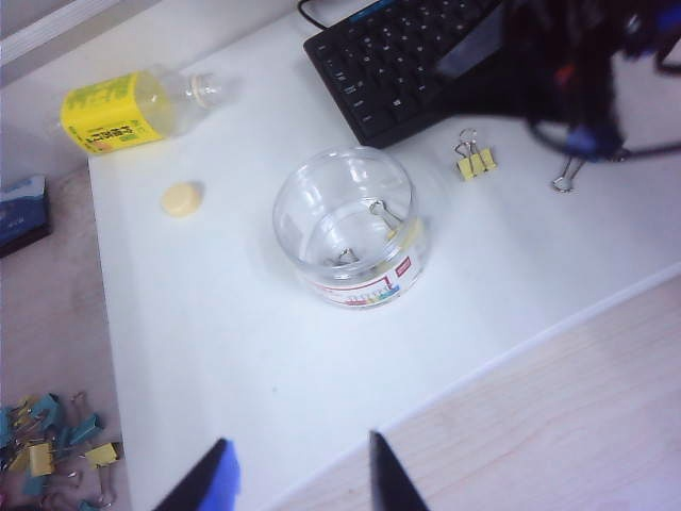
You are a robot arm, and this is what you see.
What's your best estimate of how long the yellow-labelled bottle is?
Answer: 176 mm.
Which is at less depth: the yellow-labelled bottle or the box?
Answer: The box.
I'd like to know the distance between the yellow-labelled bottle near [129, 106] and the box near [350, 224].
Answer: 250 mm.
